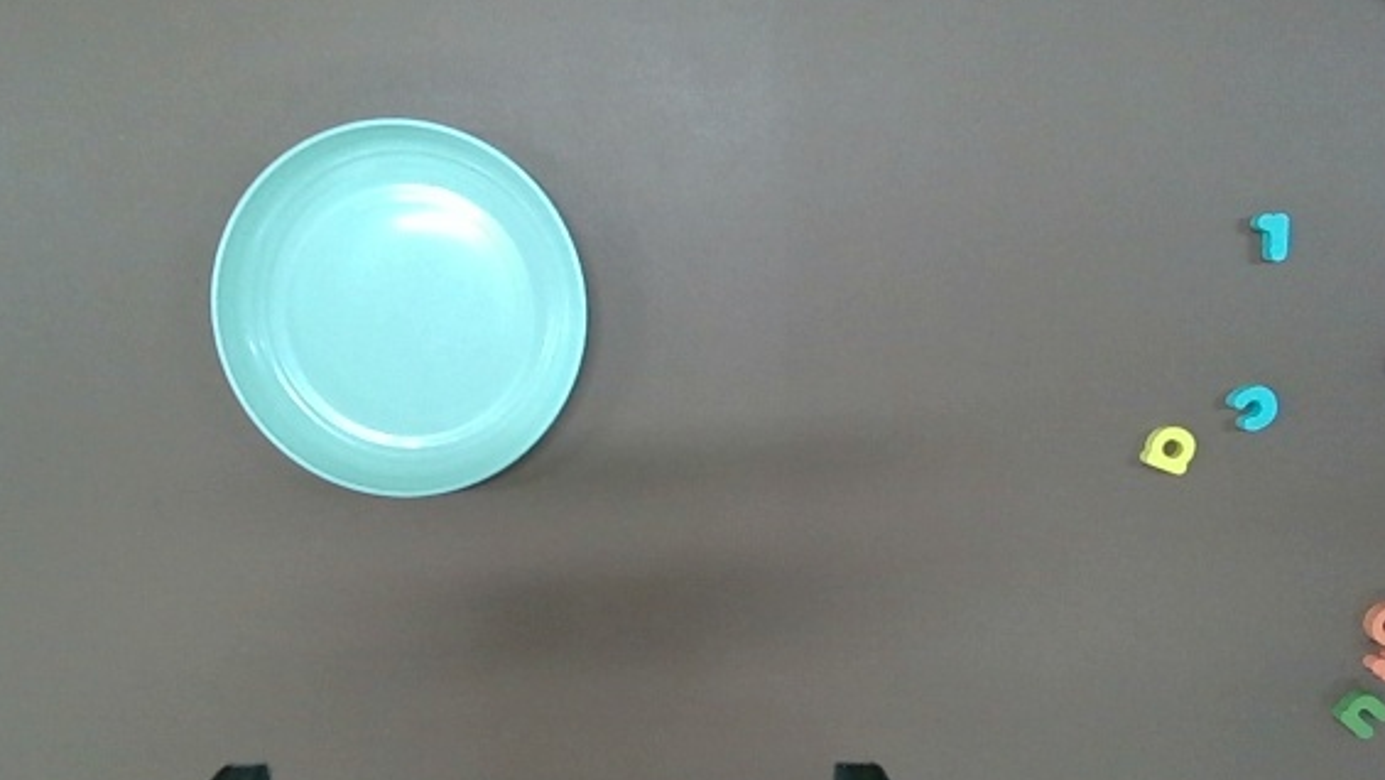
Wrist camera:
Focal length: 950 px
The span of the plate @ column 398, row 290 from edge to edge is 19.9 cm.
